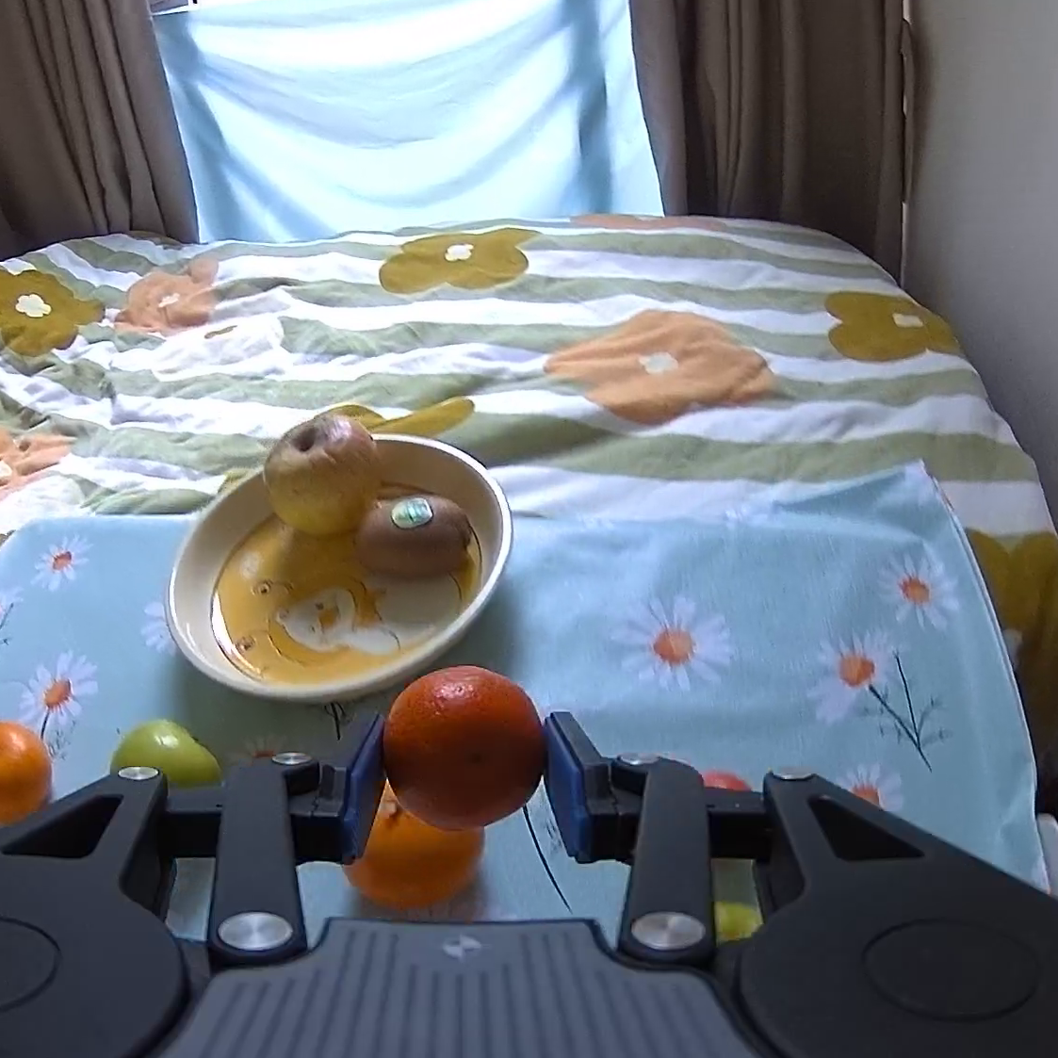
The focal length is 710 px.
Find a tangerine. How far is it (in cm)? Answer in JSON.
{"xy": [462, 749], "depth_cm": 12.5}
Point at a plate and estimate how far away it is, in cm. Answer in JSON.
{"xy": [420, 464], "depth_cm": 43.9}
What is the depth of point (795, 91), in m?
1.033
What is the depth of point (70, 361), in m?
1.103
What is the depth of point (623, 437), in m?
0.750
